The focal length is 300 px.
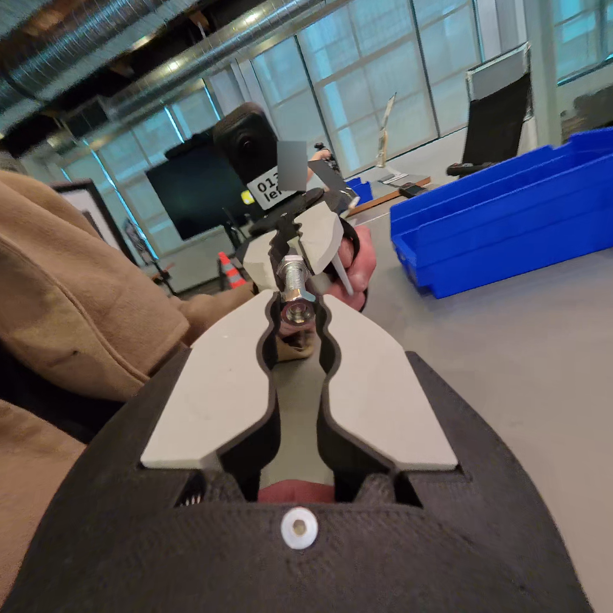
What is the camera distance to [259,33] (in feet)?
12.315

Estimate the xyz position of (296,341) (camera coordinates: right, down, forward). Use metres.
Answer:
(-0.014, 0.044, 0.389)

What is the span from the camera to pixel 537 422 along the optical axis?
202 millimetres

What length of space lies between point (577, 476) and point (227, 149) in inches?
12.26

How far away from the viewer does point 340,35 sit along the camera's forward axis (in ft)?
14.067

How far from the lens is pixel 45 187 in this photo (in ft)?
1.003

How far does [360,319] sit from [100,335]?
0.757 feet

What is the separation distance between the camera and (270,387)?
8.1 centimetres

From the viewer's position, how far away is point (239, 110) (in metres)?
0.234

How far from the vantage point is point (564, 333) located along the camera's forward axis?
263 mm

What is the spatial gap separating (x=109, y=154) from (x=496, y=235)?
623.4 cm

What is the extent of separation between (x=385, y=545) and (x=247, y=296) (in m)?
0.314

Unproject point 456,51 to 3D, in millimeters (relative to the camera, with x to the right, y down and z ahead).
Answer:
(2030, -3472, 4306)

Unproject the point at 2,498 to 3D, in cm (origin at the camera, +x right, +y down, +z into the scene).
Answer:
(-17.4, 11.0, 16.7)

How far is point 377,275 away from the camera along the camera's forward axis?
0.562 metres

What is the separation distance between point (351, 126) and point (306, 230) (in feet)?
17.423

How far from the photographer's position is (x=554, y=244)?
1.154 feet

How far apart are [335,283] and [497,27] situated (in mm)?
5846
